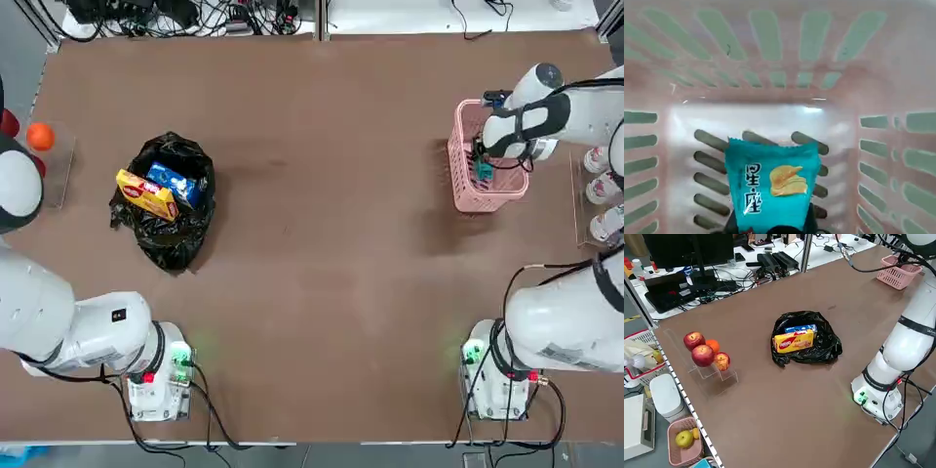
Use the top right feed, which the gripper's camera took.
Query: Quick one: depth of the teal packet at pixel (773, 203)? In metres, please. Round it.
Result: It's 0.13 m away.
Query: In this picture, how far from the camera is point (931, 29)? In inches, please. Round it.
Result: 3 in.
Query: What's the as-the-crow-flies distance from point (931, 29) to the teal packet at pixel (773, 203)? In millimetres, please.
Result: Somewhere around 104 mm.
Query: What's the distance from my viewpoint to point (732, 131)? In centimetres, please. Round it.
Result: 20 cm or so.
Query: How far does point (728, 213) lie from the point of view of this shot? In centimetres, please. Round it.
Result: Looks like 20 cm.
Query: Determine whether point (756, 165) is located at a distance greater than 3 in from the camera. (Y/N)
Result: Y
